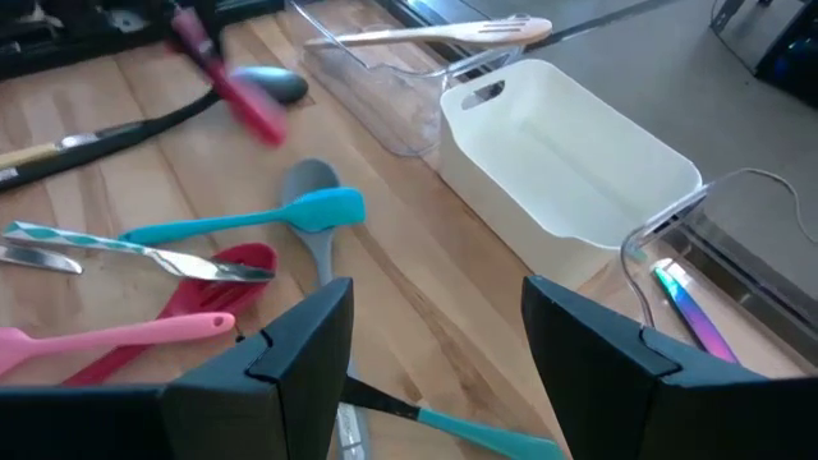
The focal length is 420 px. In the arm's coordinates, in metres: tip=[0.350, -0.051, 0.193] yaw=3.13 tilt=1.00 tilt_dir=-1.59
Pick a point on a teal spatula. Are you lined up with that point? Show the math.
Teal spatula: pixel (327, 208)
Spot straight below the gripper: (416, 442)
Error right in the image ≈ -0.073 m
Error up in the image ≈ 0.168 m
Image right, in the arm's axes = (cos(yaw), sin(yaw)) = (cos(3.13), sin(3.13)) = (-1.000, 0.012)
Image up, in the arm's axes = (-sin(yaw), cos(yaw)) = (-0.012, -1.000)
Move = error right × image right + error up × image up = -0.073 × (-1.000, 0.012) + 0.168 × (-0.012, -1.000) = (0.071, -0.169) m
Target = tip + move = (0.350, -0.051) + (0.071, -0.169) = (0.421, -0.220) m
Distance to move = √(0.071² + (-0.169)²) = 0.183 m
Lined up (within 0.02 m)? 0.183 ≥ 0.02, so no
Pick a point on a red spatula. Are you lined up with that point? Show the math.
Red spatula: pixel (200, 295)
Spot straight below the gripper: (416, 442)
Error right in the image ≈ -0.162 m
Error up in the image ≈ 0.094 m
Image right, in the arm's axes = (cos(yaw), sin(yaw)) = (cos(3.13), sin(3.13)) = (-1.000, 0.012)
Image up, in the arm's axes = (-sin(yaw), cos(yaw)) = (-0.012, -1.000)
Move = error right × image right + error up × image up = -0.162 × (-1.000, 0.012) + 0.094 × (-0.012, -1.000) = (0.161, -0.096) m
Target = tip + move = (0.350, -0.051) + (0.161, -0.096) = (0.511, -0.147) m
Distance to move = √(0.161² + (-0.096)²) = 0.187 m
Lined up (within 0.02 m)? 0.187 ≥ 0.02, so no
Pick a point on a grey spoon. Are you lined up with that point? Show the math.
Grey spoon: pixel (311, 176)
Spot straight below the gripper: (416, 442)
Error right in the image ≈ -0.093 m
Error up in the image ≈ 0.209 m
Image right, in the arm's axes = (cos(yaw), sin(yaw)) = (cos(3.13), sin(3.13)) = (-1.000, 0.012)
Image up, in the arm's axes = (-sin(yaw), cos(yaw)) = (-0.012, -1.000)
Move = error right × image right + error up × image up = -0.093 × (-1.000, 0.012) + 0.209 × (-0.012, -1.000) = (0.090, -0.210) m
Target = tip + move = (0.350, -0.051) + (0.090, -0.210) = (0.440, -0.261) m
Distance to move = √(0.090² + (-0.210)²) = 0.228 m
Lined up (within 0.02 m)? 0.228 ≥ 0.02, so no
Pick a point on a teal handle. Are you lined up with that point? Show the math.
Teal handle: pixel (157, 234)
Spot straight below the gripper: (416, 442)
Error right in the image ≈ -0.212 m
Error up in the image ≈ 0.148 m
Image right, in the arm's axes = (cos(yaw), sin(yaw)) = (cos(3.13), sin(3.13)) = (-1.000, 0.012)
Image up, in the arm's axes = (-sin(yaw), cos(yaw)) = (-0.012, -1.000)
Move = error right × image right + error up × image up = -0.212 × (-1.000, 0.012) + 0.148 × (-0.012, -1.000) = (0.210, -0.151) m
Target = tip + move = (0.350, -0.051) + (0.210, -0.151) = (0.560, -0.202) m
Distance to move = √(0.210² + (-0.151)²) = 0.259 m
Lined up (within 0.02 m)? 0.259 ≥ 0.02, so no
